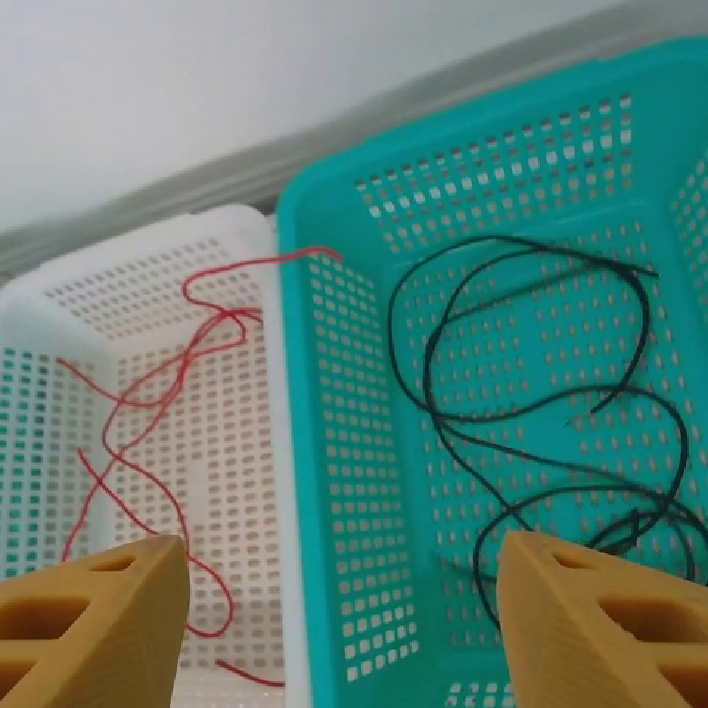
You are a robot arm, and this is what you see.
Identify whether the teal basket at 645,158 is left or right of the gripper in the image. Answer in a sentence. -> To center on the teal basket at 645,158, the arm must translate right.
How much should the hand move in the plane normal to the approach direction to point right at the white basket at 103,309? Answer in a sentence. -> The sideways and vertical offset from the gripper's axis to the white basket at 103,309 is 20.0 cm left and 11.3 cm down.
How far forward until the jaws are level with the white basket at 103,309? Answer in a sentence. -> Along where the gripper points, the separation between its tips and the white basket at 103,309 is 37.4 cm.
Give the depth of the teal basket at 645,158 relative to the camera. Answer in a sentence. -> The teal basket at 645,158 appears at a camera distance of 35.4 cm.
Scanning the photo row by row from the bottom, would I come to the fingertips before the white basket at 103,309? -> Yes.
